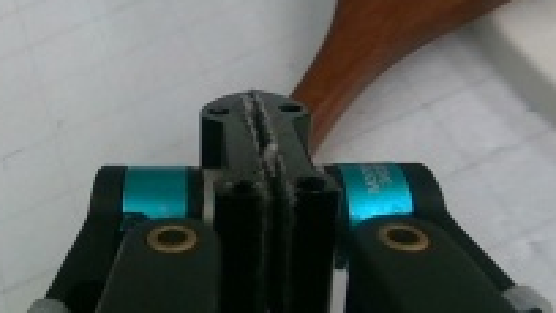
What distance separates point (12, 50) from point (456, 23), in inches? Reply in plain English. That's roughly 5 in.
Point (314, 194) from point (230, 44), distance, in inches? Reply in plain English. Just about 5 in.
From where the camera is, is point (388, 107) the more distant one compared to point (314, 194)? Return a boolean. True
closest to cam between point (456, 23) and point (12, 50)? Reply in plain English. That would be point (456, 23).
